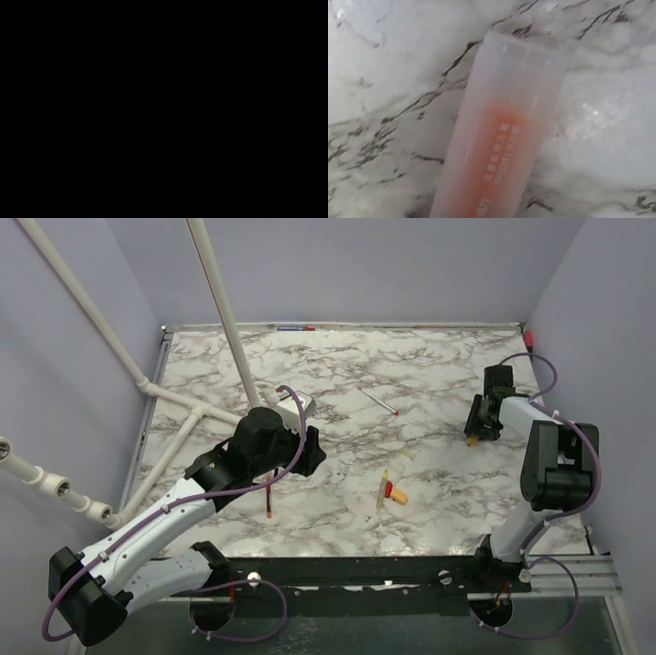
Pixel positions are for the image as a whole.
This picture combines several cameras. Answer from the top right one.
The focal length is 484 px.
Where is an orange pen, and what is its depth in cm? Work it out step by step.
Pixel: (492, 145)
Edge pixels: (440, 183), (518, 207)
Span in pixels = sqrt((518 - 440)^2 + (207 - 183)^2) = 82 px
Real span ≈ 2.4 cm
Distance = focal length * real span / span in pixels = 484 * 2.4 / 82 = 14.2 cm
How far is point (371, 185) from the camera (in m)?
0.145
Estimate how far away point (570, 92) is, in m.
0.134
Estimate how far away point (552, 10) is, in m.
0.126
